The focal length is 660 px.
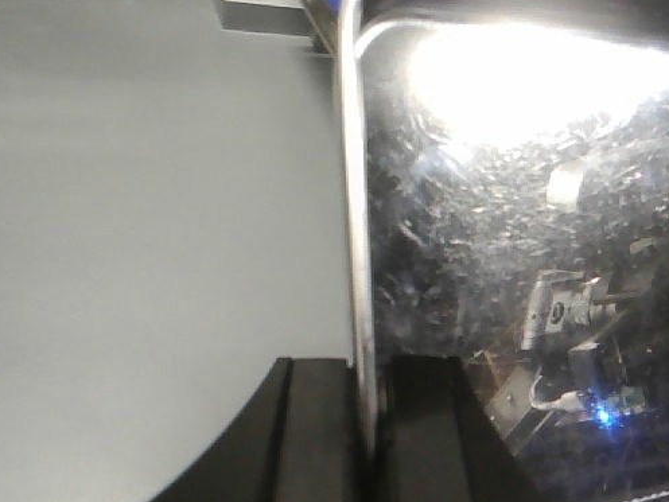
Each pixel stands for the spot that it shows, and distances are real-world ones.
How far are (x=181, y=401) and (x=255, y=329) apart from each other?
0.853ft

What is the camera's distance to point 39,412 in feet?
4.413

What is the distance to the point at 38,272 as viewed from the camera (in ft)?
4.509

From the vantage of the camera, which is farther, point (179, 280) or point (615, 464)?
point (179, 280)

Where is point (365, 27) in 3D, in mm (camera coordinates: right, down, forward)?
(8, -55, 161)

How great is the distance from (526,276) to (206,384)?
1.447 metres

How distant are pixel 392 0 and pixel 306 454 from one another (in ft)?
0.351

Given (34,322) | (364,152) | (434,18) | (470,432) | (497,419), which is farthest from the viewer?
(34,322)

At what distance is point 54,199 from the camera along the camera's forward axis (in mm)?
1339

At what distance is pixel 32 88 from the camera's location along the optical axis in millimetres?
1835

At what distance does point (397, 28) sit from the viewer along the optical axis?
6.32 inches

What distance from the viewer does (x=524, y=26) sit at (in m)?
0.175

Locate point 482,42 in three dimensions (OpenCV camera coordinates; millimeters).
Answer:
(39, -55, 172)

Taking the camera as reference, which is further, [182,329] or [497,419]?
[182,329]

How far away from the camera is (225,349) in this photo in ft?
5.254

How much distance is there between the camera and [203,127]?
1.834m

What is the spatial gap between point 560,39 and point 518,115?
2.5cm

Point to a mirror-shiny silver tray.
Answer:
(547, 182)
